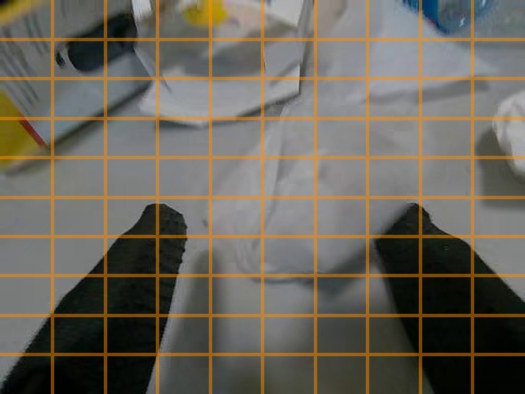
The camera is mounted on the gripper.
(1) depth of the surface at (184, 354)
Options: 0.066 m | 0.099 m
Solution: 0.099 m
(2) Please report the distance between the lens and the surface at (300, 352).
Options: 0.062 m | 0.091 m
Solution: 0.091 m
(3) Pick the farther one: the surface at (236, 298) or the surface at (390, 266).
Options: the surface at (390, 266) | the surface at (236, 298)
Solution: the surface at (236, 298)
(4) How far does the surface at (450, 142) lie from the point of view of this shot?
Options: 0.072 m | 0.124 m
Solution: 0.124 m
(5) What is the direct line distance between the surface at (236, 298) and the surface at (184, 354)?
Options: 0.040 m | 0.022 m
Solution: 0.022 m
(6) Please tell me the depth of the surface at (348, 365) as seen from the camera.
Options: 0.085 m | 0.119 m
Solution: 0.085 m
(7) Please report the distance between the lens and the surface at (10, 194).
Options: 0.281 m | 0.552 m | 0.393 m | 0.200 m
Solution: 0.200 m
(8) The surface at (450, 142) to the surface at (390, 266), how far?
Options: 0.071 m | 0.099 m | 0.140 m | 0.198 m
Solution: 0.071 m
